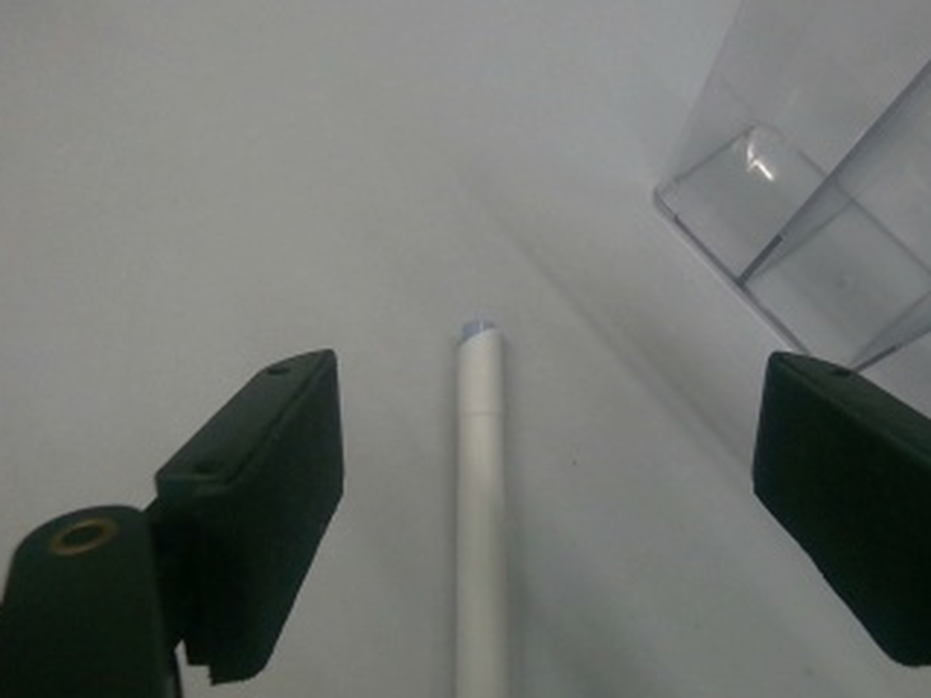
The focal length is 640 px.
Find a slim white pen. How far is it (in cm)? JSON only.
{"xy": [481, 364], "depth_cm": 17.8}
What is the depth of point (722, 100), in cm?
16.7
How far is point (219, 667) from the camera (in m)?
0.07
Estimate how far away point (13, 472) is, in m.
0.17
